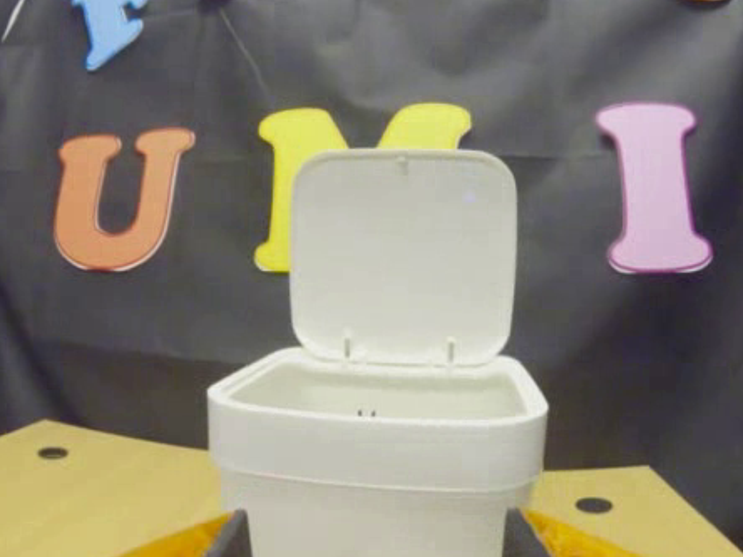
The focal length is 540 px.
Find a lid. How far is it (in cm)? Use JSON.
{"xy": [400, 208], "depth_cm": 44.3}
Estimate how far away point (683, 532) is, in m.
0.555
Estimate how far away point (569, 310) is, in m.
0.770
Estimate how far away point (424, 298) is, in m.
0.452
